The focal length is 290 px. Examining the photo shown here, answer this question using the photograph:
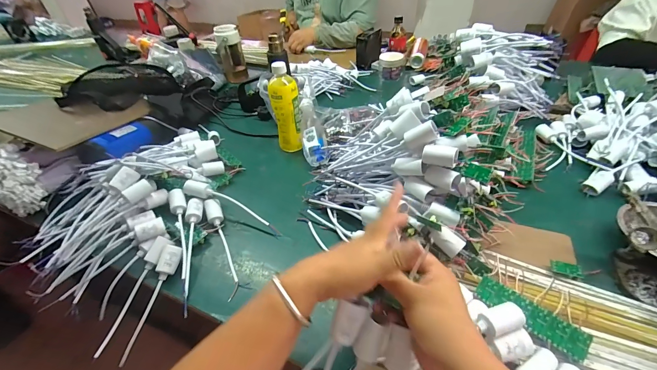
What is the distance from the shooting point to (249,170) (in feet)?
2.238

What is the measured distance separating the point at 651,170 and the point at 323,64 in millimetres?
903

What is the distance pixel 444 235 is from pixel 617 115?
52.7 cm

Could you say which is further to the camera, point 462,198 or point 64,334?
point 64,334

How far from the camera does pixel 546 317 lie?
0.357m

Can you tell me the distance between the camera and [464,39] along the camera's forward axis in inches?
27.68

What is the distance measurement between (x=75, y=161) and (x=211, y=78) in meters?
0.489

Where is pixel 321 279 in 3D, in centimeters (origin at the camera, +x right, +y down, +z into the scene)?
(-0.6, 8.6, 26.3)

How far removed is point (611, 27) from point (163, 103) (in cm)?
138.7

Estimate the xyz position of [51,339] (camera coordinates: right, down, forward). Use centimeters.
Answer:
(-118.9, 66.2, 124.0)

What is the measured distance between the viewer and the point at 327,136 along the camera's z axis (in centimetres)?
69.9

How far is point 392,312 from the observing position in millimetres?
298

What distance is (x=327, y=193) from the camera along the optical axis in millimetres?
581

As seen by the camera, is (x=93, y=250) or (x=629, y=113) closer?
(x=93, y=250)

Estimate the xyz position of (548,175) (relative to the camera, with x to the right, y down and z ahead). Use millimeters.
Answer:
(451, -19, 593)

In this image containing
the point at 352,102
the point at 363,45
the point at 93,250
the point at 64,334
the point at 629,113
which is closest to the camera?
the point at 93,250

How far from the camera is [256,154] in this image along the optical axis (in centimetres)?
72.7

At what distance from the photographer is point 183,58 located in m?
0.948

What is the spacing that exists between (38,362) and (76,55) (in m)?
1.439

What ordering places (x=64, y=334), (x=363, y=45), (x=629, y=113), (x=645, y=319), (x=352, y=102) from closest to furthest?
(x=645, y=319), (x=629, y=113), (x=352, y=102), (x=363, y=45), (x=64, y=334)

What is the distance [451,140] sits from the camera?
419mm

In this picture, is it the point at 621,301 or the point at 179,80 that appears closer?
the point at 621,301

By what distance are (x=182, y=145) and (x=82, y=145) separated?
21.3 cm
